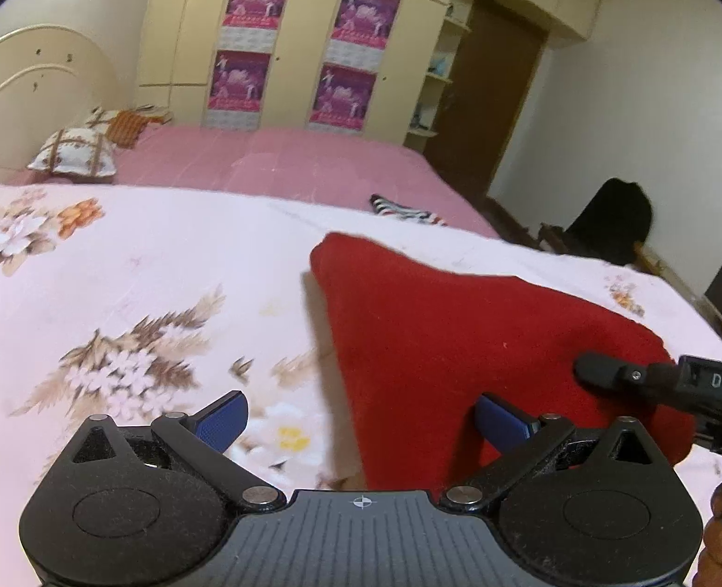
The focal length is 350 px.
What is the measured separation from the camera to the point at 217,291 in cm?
27.3

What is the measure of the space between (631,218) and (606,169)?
0.522 m

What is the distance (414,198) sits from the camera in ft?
4.032

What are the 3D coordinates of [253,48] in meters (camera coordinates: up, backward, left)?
(1.635, -1.806, 0.705)

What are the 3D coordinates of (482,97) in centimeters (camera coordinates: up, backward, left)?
(177.2, -263.3, -108.4)

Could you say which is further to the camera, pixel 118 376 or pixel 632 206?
pixel 632 206

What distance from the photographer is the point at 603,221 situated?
6.122 feet

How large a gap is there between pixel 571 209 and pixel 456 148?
1180 mm

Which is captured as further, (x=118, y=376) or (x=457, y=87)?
(x=457, y=87)

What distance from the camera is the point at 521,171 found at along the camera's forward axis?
2.930 metres

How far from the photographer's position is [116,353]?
19.6cm

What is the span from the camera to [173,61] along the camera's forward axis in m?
1.717

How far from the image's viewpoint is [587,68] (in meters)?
1.930

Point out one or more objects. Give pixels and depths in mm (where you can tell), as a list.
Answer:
- dark bag (609,226): 1815 mm
- small red fleece garment (455,343)
- pink floral bedsheet (130,277): 255 mm
- striped cloth (400,210)
- plain pink sheet (269,161): 1203 mm

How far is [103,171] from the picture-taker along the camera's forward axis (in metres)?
0.934

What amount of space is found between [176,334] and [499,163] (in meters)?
3.492

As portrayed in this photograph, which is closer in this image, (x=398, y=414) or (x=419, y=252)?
(x=398, y=414)

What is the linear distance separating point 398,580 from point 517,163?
354.3 centimetres
